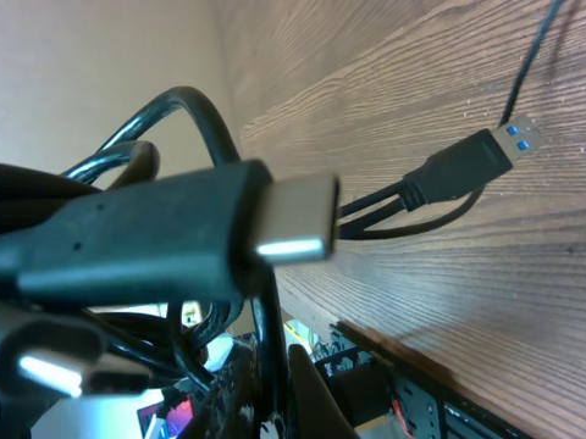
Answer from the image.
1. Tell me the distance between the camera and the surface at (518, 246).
312 millimeters.
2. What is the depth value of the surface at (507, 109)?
298 millimeters.
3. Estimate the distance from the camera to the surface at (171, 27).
870 millimeters.
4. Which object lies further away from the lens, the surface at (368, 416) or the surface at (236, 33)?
The surface at (236, 33).
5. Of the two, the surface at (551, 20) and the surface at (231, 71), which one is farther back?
The surface at (231, 71).
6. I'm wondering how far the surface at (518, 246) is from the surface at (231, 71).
774 millimeters.
